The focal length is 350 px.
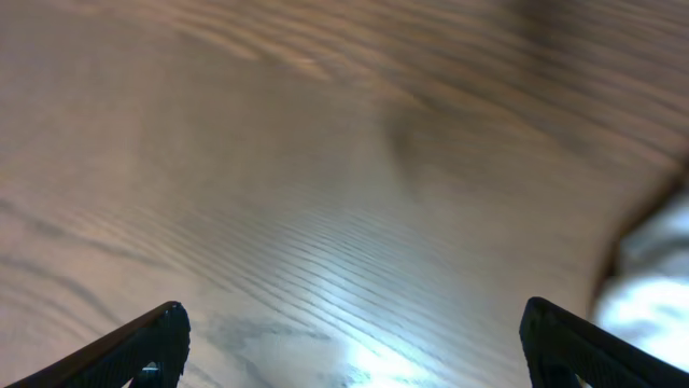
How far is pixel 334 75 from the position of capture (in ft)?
0.854

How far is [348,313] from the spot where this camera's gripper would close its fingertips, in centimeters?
17.3

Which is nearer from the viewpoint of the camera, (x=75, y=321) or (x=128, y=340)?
(x=128, y=340)

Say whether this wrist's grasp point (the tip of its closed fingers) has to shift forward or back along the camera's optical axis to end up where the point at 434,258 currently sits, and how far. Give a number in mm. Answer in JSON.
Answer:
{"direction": "forward", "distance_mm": 152}

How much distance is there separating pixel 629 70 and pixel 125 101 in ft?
1.242

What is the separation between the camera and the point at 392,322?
0.253 meters

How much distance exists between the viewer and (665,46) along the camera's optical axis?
218 millimetres

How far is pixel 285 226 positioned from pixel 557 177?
0.194 metres

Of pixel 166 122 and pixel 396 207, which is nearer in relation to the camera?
pixel 396 207

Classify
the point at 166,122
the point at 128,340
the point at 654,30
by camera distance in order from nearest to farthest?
1. the point at 128,340
2. the point at 654,30
3. the point at 166,122

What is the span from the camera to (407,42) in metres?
0.249

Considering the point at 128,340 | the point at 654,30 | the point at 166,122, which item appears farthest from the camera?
the point at 166,122

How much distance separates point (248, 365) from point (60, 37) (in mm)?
331

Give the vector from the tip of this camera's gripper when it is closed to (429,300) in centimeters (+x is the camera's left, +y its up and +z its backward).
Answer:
(-5.9, -4.1, -15.3)

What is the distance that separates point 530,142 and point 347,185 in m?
0.129

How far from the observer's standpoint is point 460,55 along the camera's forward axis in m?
0.242

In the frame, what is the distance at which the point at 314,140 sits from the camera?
0.866 feet

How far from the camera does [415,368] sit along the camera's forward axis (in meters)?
0.250

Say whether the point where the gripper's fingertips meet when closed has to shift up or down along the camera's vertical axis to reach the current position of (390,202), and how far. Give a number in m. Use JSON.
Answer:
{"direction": "up", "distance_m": 0.028}

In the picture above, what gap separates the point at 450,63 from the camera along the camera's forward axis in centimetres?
24.4

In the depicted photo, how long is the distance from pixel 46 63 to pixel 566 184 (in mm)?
440

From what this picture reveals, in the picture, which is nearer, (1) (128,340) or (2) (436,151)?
(1) (128,340)

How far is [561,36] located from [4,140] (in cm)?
47.5

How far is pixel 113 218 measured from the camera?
0.986 feet

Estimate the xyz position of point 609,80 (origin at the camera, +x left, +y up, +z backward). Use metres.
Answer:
(-0.170, 0.074, -0.224)

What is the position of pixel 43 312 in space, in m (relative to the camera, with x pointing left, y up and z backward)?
(0.278, -0.107, -0.317)

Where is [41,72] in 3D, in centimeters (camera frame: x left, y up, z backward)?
(27.8, 11.1, -31.4)
